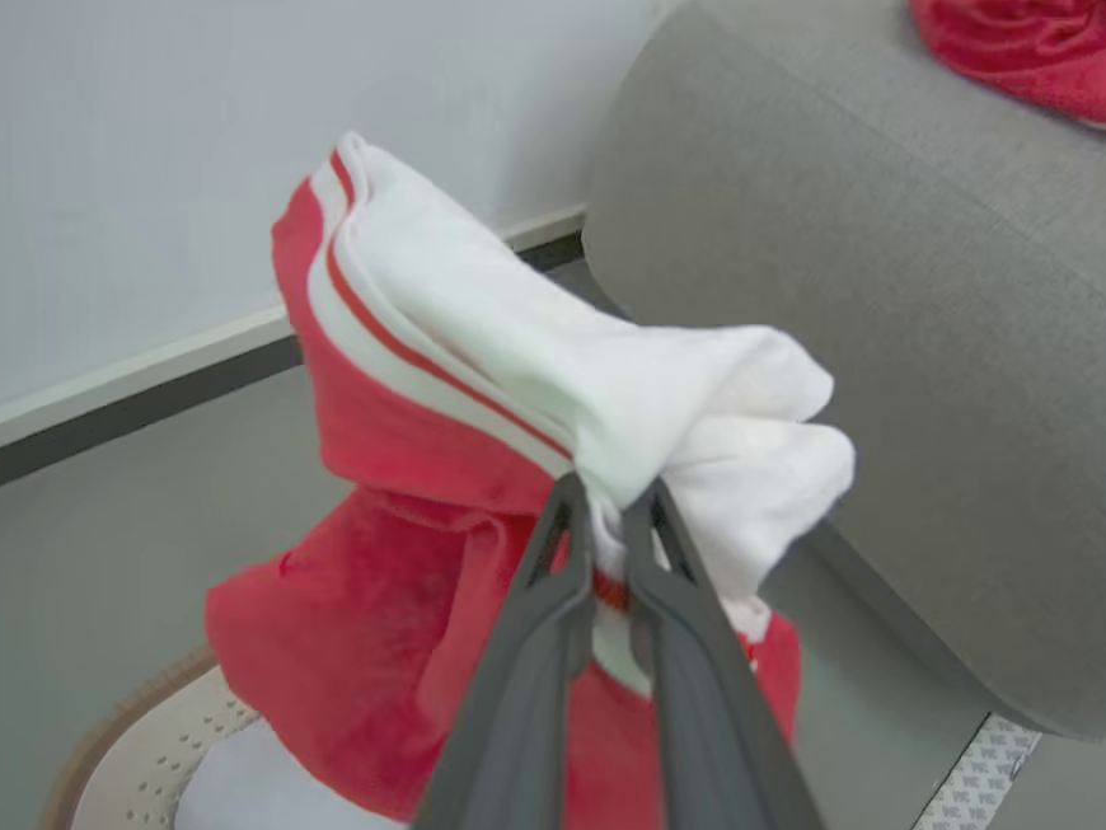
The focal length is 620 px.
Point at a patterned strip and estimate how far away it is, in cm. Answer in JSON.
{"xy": [964, 797], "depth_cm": 47.5}
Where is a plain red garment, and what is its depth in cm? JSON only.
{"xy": [1065, 27], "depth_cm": 32.0}
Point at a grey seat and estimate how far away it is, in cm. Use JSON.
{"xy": [1002, 341], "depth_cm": 32.0}
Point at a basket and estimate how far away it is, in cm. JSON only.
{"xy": [126, 773], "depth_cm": 29.0}
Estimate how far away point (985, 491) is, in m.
0.350
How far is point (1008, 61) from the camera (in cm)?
33.3
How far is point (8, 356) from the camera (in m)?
0.423
